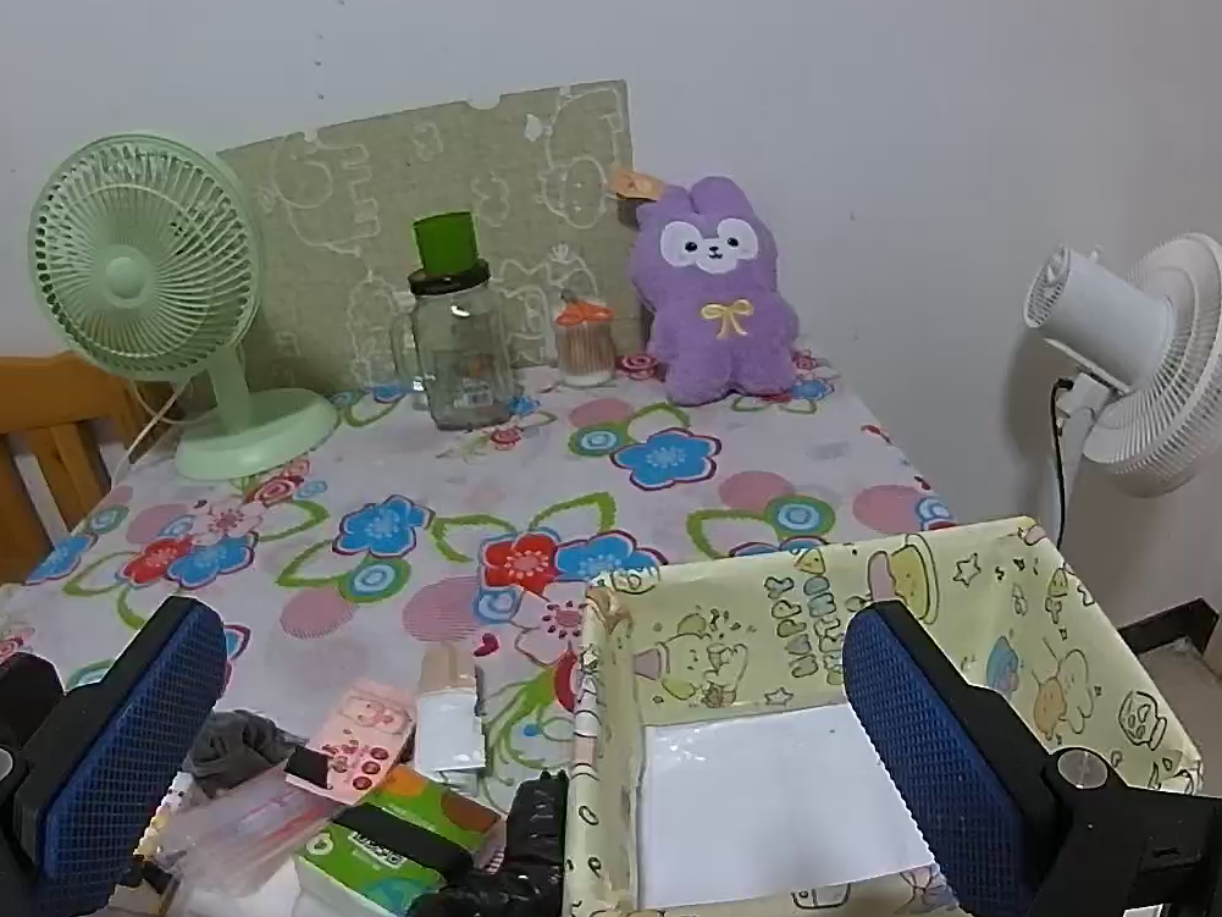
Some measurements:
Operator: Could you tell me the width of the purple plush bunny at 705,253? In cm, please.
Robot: 11.8 cm
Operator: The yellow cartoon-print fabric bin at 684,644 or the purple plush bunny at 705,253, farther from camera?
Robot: the purple plush bunny
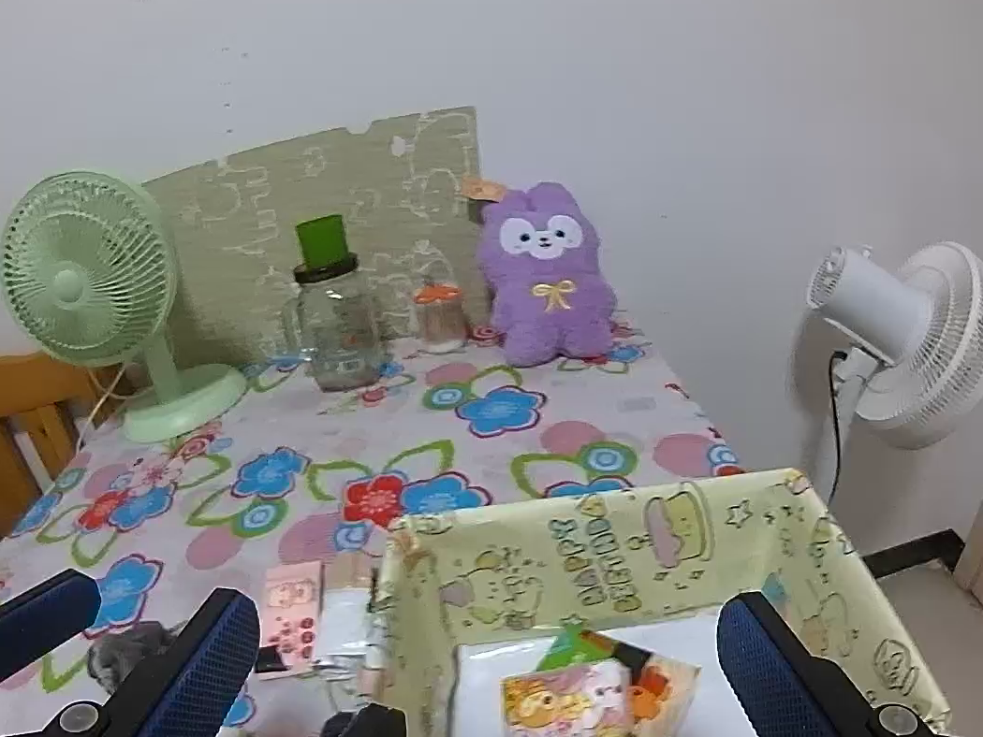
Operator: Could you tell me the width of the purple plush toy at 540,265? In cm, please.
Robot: 12.1 cm
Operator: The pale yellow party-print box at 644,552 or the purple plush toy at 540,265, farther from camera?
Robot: the purple plush toy
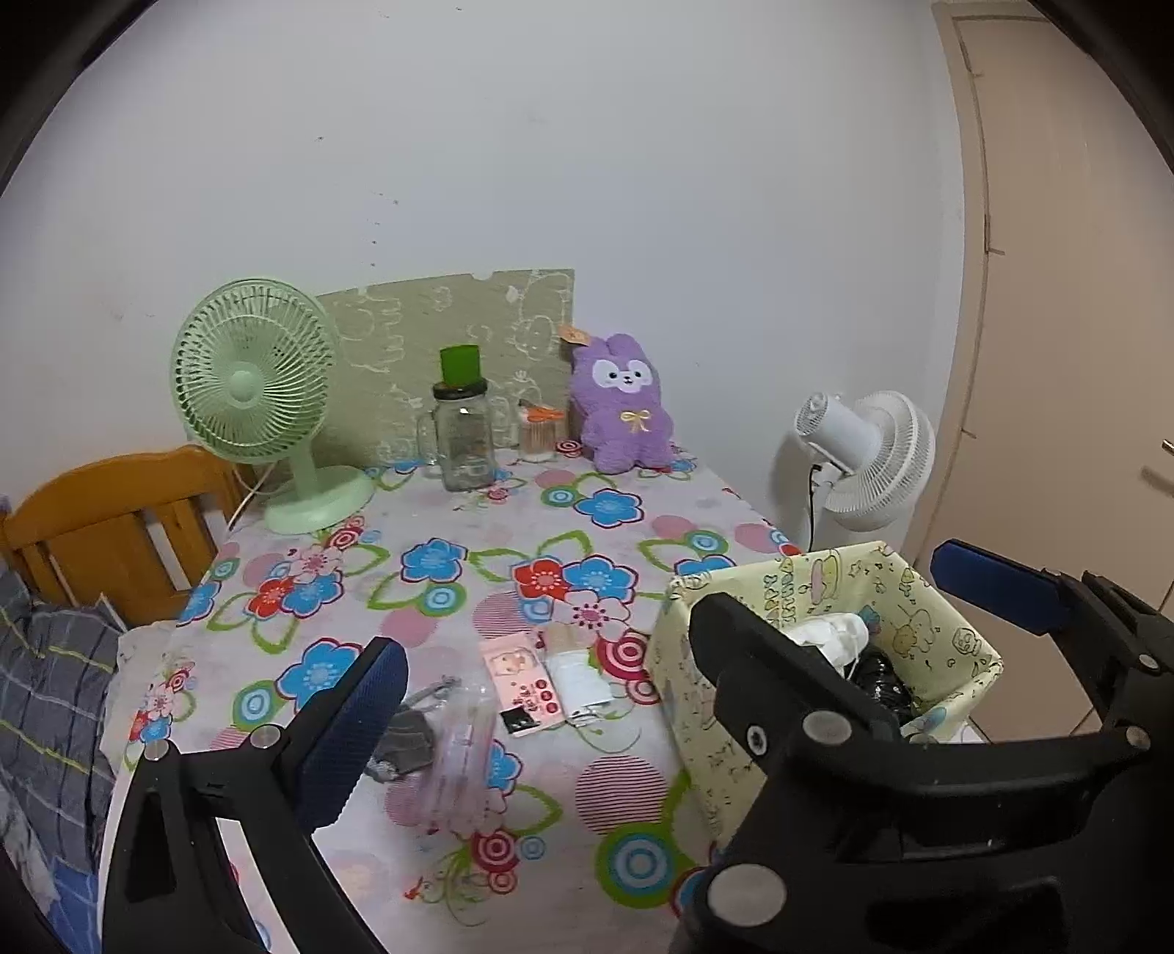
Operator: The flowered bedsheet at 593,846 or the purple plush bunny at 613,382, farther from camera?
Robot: the purple plush bunny
